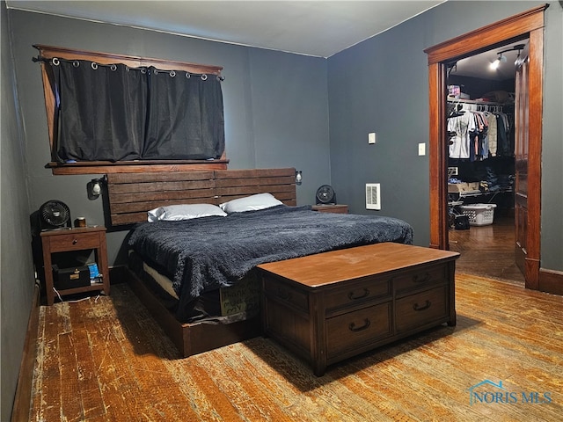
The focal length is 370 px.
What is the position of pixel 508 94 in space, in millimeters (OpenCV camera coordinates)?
(4086, -2094, 6715)

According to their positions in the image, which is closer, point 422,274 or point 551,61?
point 422,274

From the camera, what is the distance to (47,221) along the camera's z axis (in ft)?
10.8

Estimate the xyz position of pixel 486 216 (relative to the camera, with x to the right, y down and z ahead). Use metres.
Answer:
(3.45, 0.10, 6.31)

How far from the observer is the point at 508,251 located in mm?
4273

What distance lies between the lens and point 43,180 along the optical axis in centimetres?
345

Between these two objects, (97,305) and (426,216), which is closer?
(97,305)

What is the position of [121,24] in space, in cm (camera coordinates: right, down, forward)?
(-160, -187, 374)

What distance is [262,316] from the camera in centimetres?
226

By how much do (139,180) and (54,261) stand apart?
3.49 feet

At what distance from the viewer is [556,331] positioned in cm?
220

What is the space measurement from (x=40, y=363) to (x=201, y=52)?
3.41 meters

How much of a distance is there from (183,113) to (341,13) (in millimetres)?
1911

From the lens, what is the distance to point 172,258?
221cm

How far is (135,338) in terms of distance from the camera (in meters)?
2.37

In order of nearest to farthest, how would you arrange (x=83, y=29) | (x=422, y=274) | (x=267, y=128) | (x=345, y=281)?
(x=345, y=281) < (x=422, y=274) < (x=83, y=29) < (x=267, y=128)

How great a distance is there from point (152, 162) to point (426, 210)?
290cm

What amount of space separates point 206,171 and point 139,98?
99 centimetres

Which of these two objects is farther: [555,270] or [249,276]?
[555,270]

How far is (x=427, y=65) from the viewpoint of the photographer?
3.73m

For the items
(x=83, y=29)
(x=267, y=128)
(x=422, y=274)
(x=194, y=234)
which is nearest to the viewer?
(x=422, y=274)

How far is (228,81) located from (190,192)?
4.69ft

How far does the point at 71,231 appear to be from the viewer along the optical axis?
10.5 ft
